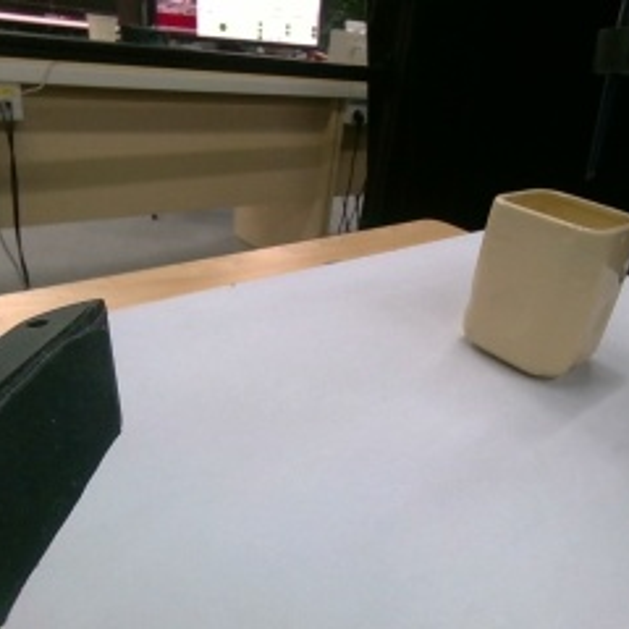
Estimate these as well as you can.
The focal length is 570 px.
Operator: Please check if the cream square cup at pixel <559, 242>'s width goes beyond 0.05 m. Answer yes or no.
Robot: Yes
Operator: What's the camera's distance to the cream square cup at pixel <559, 242>? (in meters)
Robot: 0.353 m
